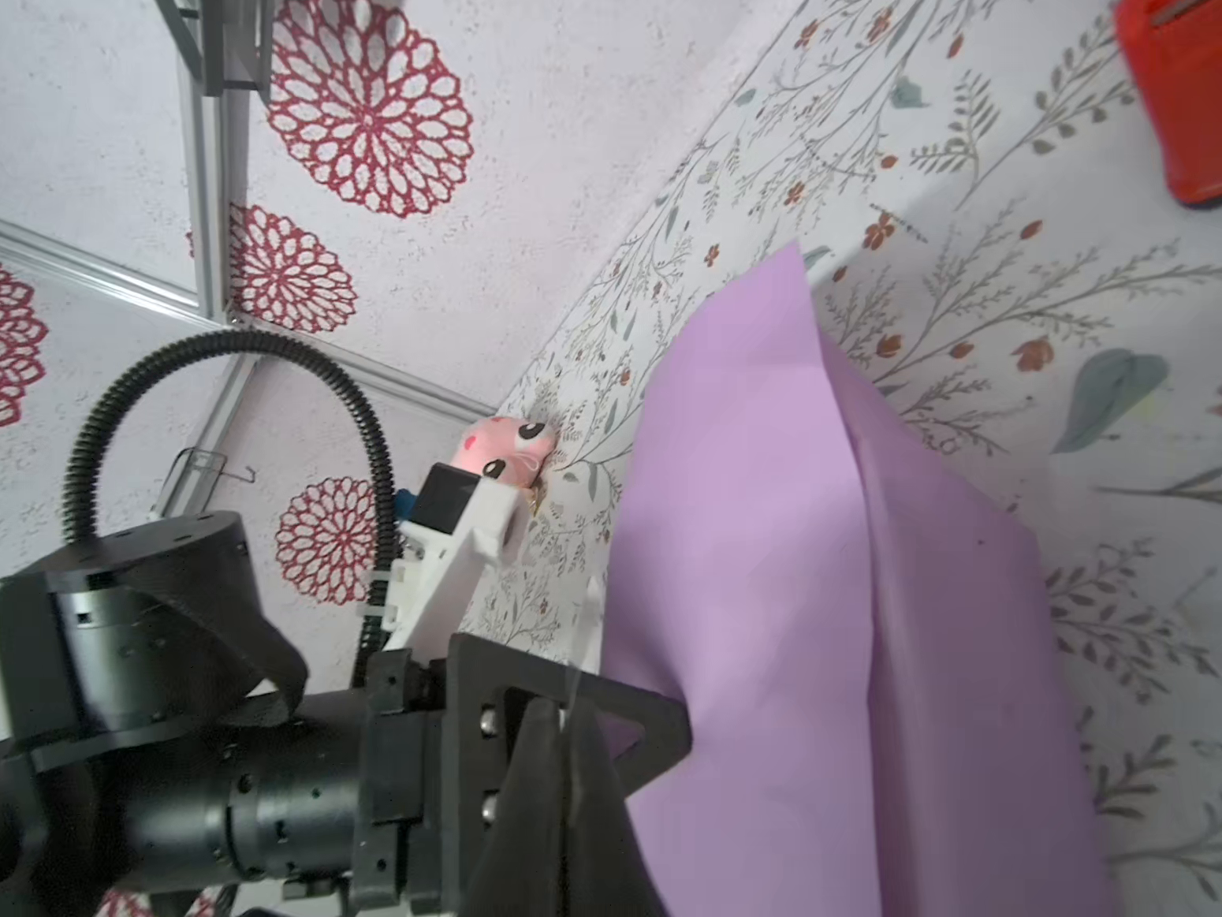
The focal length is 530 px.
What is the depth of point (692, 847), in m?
0.152
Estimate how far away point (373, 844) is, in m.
0.144
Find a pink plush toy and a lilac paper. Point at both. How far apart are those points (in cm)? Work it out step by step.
Pink plush toy: pixel (508, 445), depth ~ 54.5 cm
Lilac paper: pixel (808, 550), depth ~ 14.1 cm
Difference across the image ~ 12.4 cm
Depth difference = 54.5 - 14.1 = 40.4 cm
Distance = sqrt(difference across the image**2 + depth difference**2) = sqrt(12.4**2 + 40.4**2) = 42.3 cm
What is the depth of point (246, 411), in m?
0.738
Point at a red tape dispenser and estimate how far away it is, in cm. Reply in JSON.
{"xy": [1186, 44], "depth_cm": 11.9}
